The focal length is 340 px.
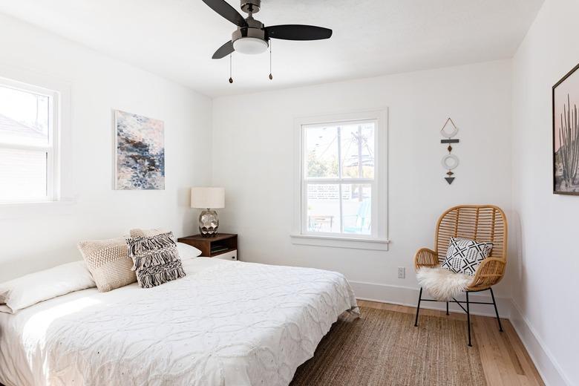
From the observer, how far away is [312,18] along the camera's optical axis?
98.9 inches

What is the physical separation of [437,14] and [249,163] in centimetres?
277

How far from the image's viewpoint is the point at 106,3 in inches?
92.1

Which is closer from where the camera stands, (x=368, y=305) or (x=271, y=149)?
(x=368, y=305)

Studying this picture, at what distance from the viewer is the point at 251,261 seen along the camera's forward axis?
452cm

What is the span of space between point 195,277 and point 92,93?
1.93m

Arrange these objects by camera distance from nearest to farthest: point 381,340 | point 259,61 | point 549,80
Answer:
point 549,80 → point 381,340 → point 259,61

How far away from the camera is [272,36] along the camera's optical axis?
224 cm

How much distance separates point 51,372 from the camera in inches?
71.0

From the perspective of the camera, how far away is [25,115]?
268 centimetres

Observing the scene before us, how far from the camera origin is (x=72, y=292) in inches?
96.3

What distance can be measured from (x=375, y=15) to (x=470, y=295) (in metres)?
2.80

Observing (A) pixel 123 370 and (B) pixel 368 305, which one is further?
(B) pixel 368 305

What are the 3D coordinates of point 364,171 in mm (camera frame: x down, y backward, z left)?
(-247, -3979, -873)

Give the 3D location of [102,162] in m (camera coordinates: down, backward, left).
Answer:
(-0.29, -3.21, 1.76)

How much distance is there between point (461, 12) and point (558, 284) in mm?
1944

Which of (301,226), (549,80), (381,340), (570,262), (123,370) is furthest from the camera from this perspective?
(301,226)

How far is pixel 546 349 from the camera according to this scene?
225cm

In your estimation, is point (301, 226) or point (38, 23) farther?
point (301, 226)

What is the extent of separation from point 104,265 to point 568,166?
122 inches

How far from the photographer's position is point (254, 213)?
177 inches

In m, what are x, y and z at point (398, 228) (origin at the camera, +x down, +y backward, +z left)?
(0.39, -3.77, -1.20)

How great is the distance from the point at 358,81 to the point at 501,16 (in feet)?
5.30
